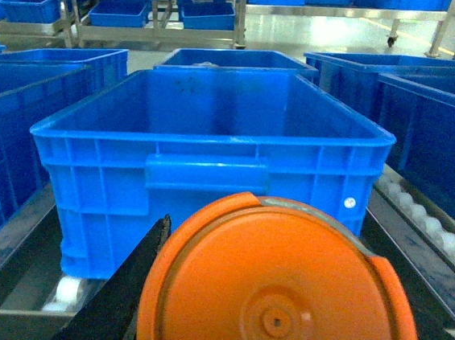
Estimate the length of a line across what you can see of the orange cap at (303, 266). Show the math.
Real size ≈ 5.0 cm
Edges: (152, 266), (391, 266)
Apparent size = 391 - 152 = 239 px
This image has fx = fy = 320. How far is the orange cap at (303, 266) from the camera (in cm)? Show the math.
Distance = focal length * real size / apparent size = 320 * 5.0 / 239 = 6.7 cm
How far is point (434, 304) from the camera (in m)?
0.317
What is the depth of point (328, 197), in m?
0.295
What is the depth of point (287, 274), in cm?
6.4
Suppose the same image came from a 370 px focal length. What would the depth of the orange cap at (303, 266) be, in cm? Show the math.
Distance = focal length * real size / apparent size = 370 * 5.0 / 239 = 7.7 cm
